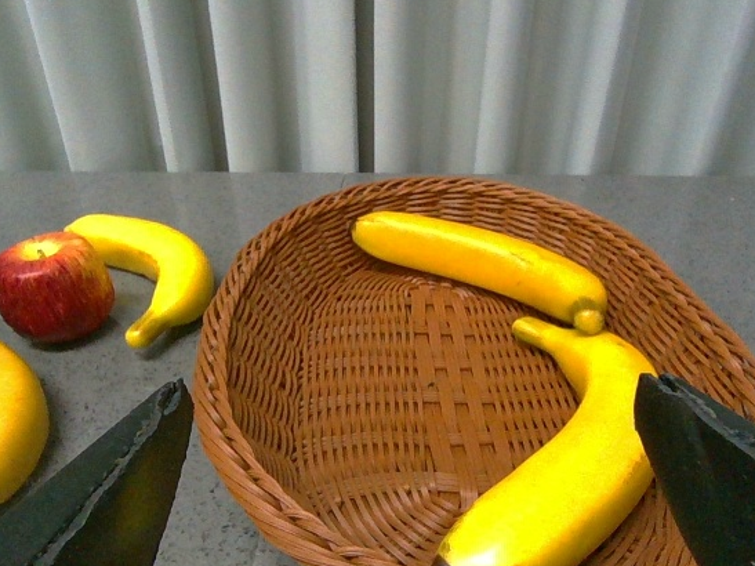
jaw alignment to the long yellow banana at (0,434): left: 17.8 centimeters, then down: 13.1 centimeters
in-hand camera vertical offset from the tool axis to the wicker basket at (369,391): down: 14.9 centimeters
